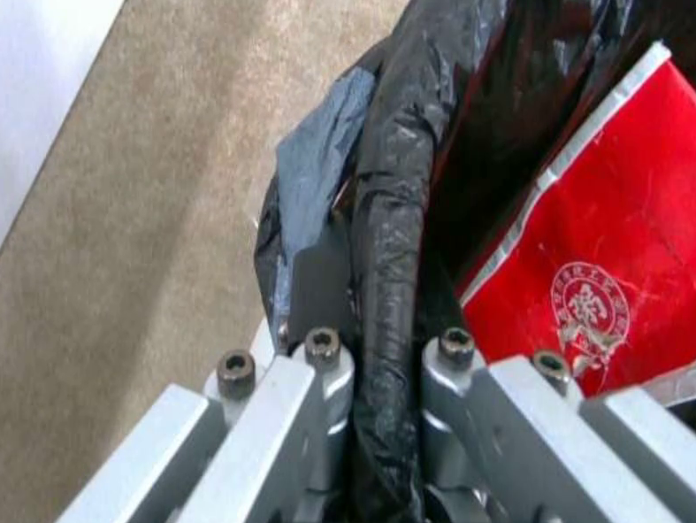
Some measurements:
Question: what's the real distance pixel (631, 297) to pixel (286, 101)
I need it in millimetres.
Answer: 413 millimetres

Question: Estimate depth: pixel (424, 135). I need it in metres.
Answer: 0.12 metres

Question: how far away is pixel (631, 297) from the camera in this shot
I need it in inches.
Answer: 8 inches

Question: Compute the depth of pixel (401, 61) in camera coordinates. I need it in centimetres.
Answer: 13 centimetres

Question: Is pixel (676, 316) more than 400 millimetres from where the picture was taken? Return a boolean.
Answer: false

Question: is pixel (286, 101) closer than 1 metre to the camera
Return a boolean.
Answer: true

